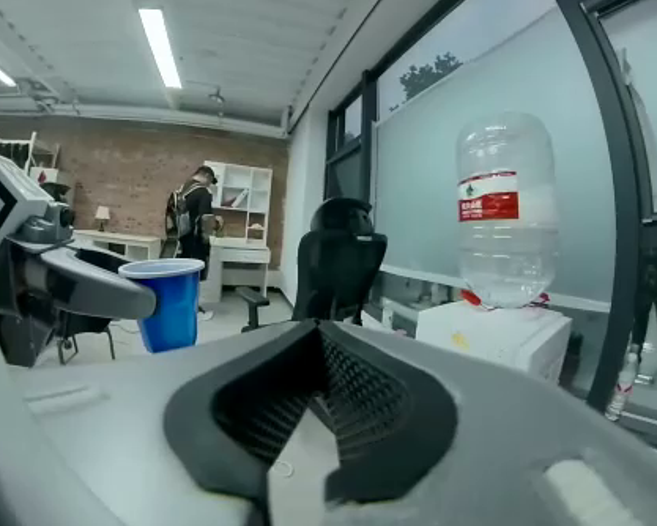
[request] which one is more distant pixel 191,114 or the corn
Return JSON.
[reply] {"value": null}
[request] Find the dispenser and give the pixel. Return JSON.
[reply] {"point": [504, 333]}
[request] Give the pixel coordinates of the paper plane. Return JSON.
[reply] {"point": null}
